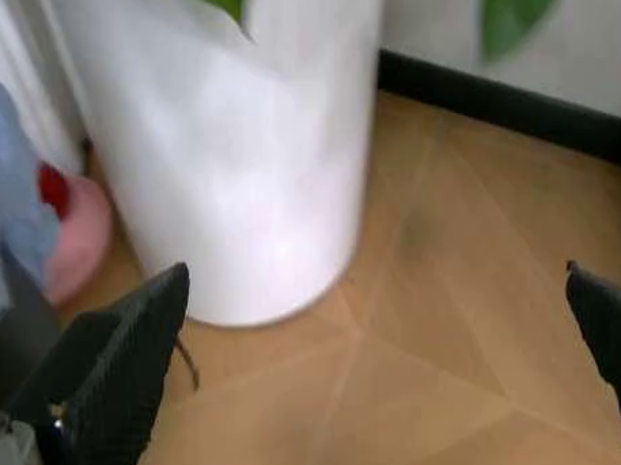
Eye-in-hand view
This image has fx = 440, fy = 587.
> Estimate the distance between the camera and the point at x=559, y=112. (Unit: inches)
29.5
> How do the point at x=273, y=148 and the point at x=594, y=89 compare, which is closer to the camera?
point at x=273, y=148
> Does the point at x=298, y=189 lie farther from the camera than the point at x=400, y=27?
no
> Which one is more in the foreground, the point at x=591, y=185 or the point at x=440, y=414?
point at x=440, y=414
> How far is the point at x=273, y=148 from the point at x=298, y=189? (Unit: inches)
2.0
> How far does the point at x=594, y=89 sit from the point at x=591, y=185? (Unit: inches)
4.8
